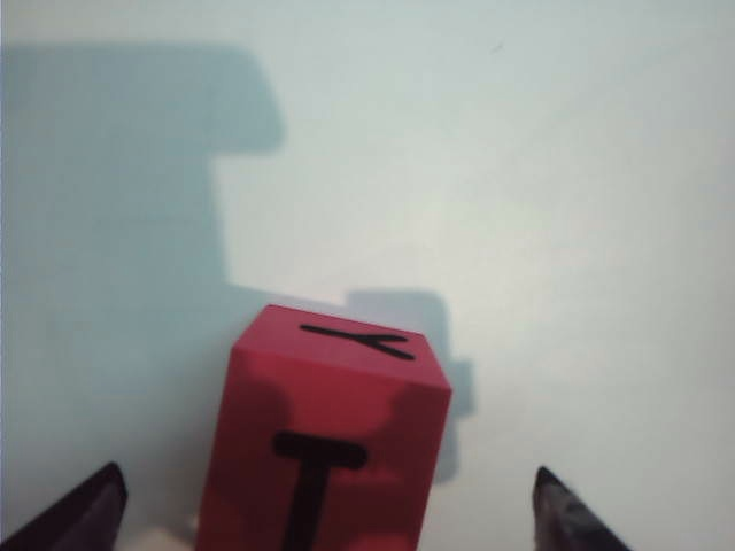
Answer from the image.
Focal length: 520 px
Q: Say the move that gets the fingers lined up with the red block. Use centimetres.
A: 0.1 centimeters right, 0.5 centimeters up.
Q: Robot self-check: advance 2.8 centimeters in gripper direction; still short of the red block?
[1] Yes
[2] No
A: 2
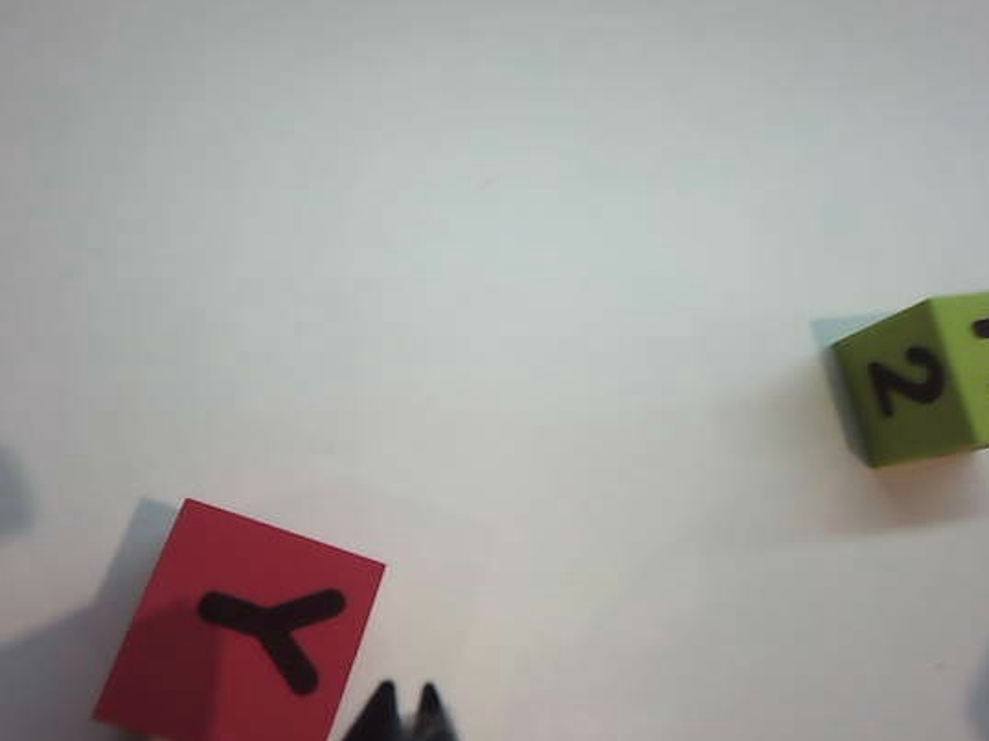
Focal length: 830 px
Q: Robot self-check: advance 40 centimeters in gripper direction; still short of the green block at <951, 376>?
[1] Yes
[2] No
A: 2
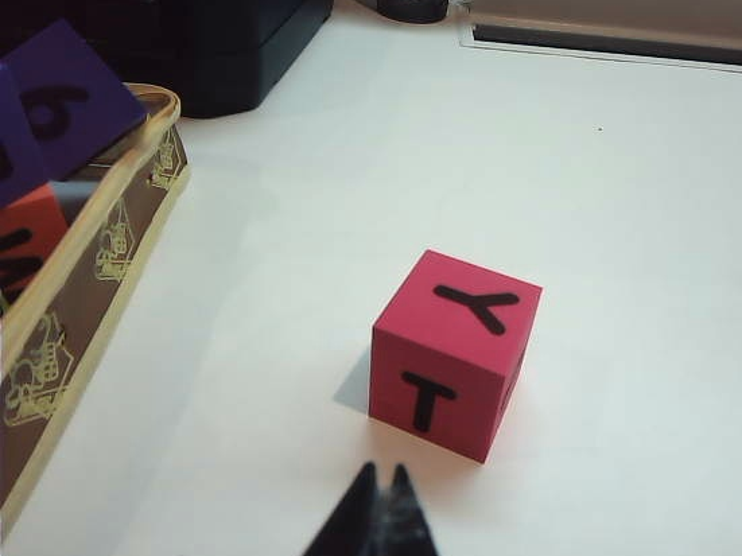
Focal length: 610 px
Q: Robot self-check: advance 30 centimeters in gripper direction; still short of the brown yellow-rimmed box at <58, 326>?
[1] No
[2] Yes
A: 1
